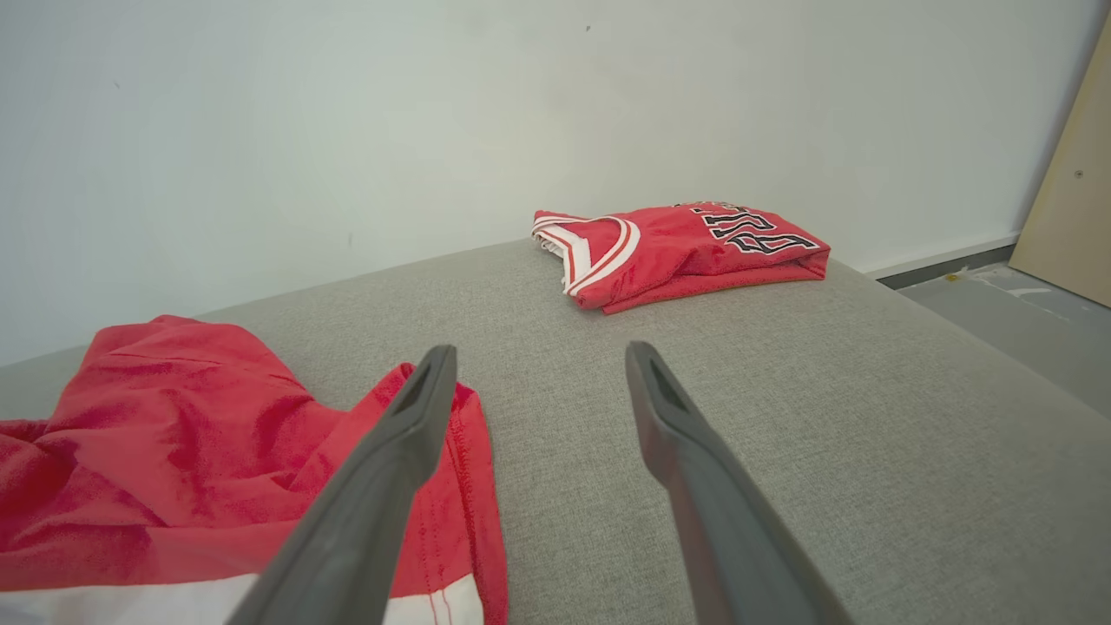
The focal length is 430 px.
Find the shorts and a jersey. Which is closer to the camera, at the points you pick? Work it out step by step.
Shorts: pixel (173, 444), depth ≈ 19.2 cm
Jersey: pixel (678, 253), depth ≈ 31.2 cm
Compare the depths: 19.2 < 31.2
Answer: shorts
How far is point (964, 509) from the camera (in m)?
0.168
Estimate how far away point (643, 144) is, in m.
0.618
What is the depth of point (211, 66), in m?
0.481
